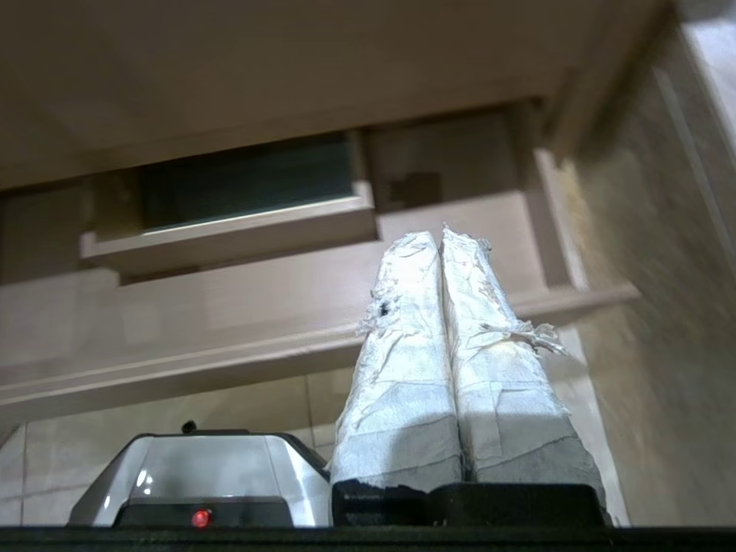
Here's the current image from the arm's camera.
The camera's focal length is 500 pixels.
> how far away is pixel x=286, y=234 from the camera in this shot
Approx. 29.3 inches.
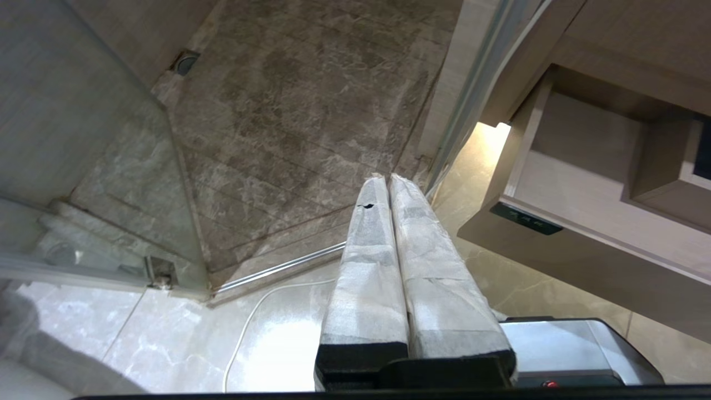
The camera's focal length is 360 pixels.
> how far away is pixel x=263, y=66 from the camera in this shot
Approx. 44.0 inches.
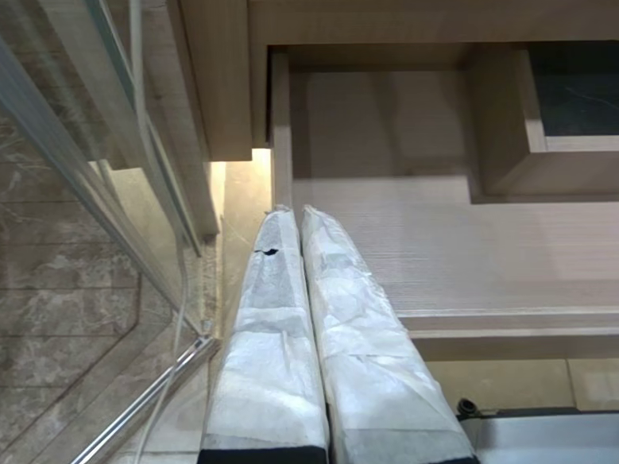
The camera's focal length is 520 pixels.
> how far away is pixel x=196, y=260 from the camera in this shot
Approx. 32.9 inches.
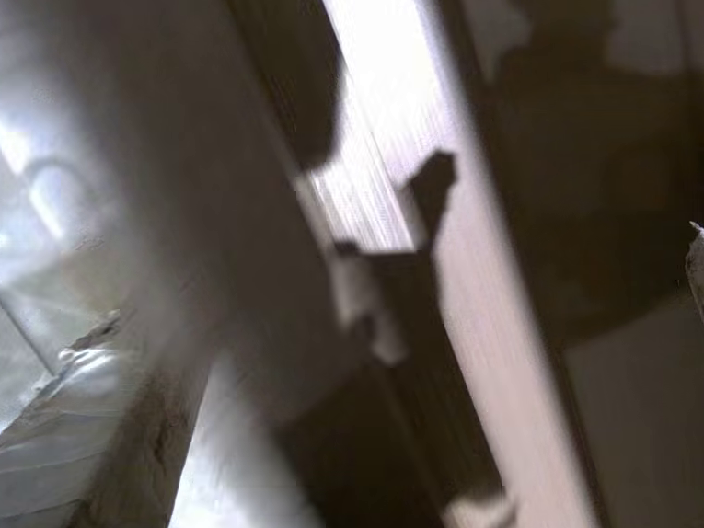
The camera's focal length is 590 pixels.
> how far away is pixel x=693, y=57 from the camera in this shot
Approx. 10.9 inches.
